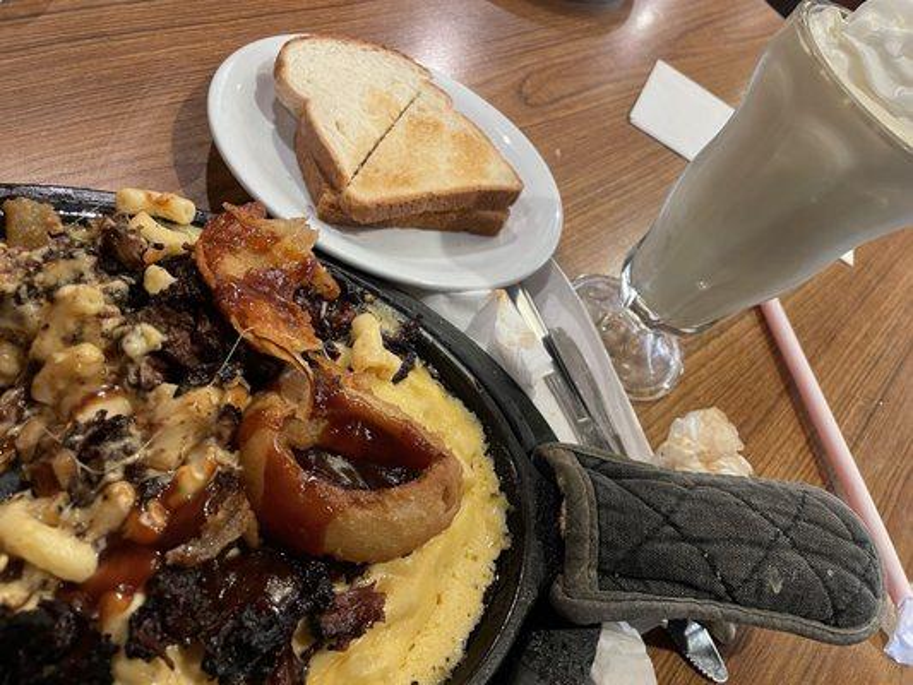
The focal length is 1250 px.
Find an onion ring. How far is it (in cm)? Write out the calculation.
Position in the image: (357, 440)
Edge pixels: (242, 420), (449, 524)
Span in pixels = sqrt((449 - 242)^2 + (524 - 420)^2) = 232 px
True span: about 8.5 cm
Distance from the camera = focal length * true span / span in pixels = 1250 * 8.5 / 232 = 45.8 cm
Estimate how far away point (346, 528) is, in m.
0.449
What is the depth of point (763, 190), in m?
0.589
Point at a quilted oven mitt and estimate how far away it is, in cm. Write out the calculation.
Position in the image: (708, 550)
Edge pixels: (564, 519), (879, 584)
Span in pixels = sqrt((879 - 564)^2 + (584 - 519)^2) = 322 px
True span: about 13.2 cm
Distance from the camera = focal length * true span / span in pixels = 1250 * 13.2 / 322 = 51.2 cm
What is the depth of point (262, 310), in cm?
48.1
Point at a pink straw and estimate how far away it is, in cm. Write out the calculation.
Position in the image: (836, 447)
Edge pixels: (771, 300), (905, 598)
Span in pixels = sqrt((905 - 771)^2 + (598 - 300)^2) = 327 px
True span: about 17.7 cm
Distance from the camera = focal length * true span / span in pixels = 1250 * 17.7 / 327 = 67.7 cm
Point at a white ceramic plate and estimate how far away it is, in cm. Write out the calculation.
Position in the image: (382, 249)
Edge pixels: (211, 115), (550, 256)
Span in pixels = sqrt((550 - 211)^2 + (256 - 115)^2) = 367 px
True span: about 18.7 cm
Distance from the camera = focal length * true span / span in pixels = 1250 * 18.7 / 367 = 63.7 cm
